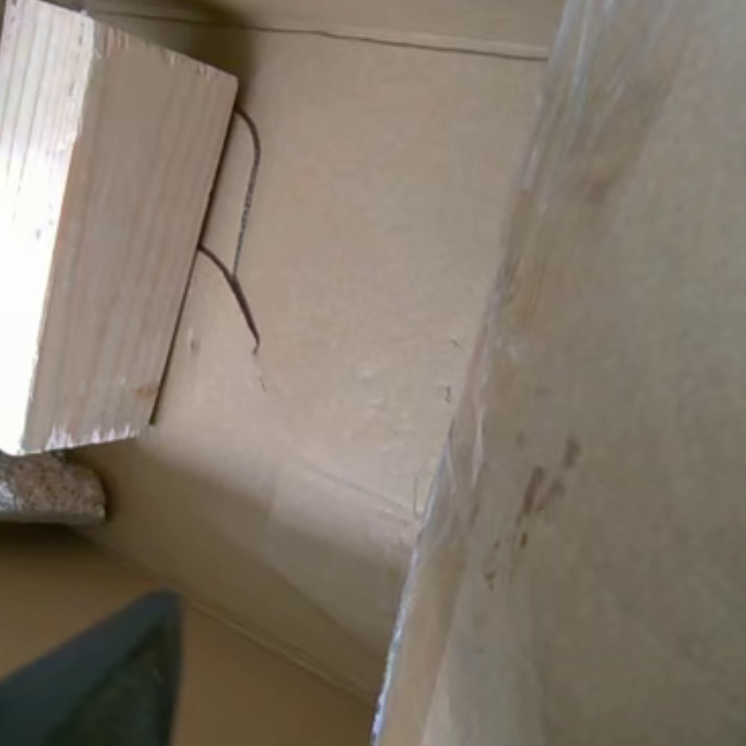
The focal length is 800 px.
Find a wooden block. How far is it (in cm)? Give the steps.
Position in the image: (106, 133)
Opposite edges: (57, 447), (123, 34)
Size in pixels = sqrt((123 - 57)^2 + (447 - 34)^2) = 418 px
True size: about 11.8 cm
Distance from the camera = focal length * true size / size in pixels = 800 * 11.8 / 418 = 22.6 cm
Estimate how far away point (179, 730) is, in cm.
22.1
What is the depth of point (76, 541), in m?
0.312
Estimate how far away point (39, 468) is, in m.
0.290
